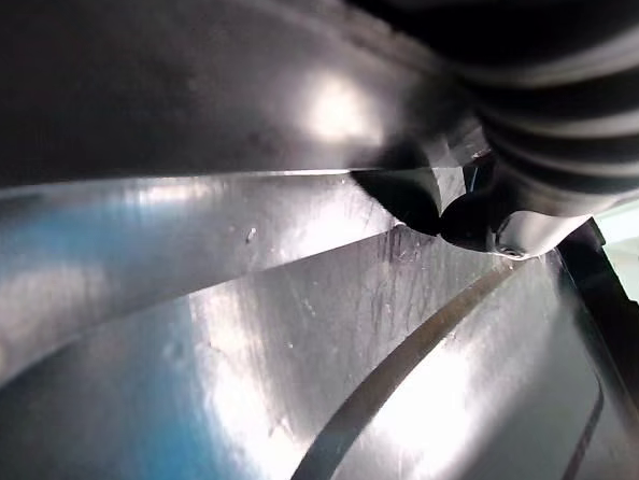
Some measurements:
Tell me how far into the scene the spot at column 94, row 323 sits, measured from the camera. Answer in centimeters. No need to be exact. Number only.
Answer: 12
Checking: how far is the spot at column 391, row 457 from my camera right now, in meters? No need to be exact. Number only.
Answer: 0.10
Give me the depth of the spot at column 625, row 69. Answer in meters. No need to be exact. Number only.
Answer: 0.09
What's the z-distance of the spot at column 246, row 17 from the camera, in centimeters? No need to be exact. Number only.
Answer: 9
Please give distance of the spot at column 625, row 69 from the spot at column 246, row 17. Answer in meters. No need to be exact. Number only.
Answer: 0.11
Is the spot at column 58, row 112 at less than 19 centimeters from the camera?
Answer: Yes
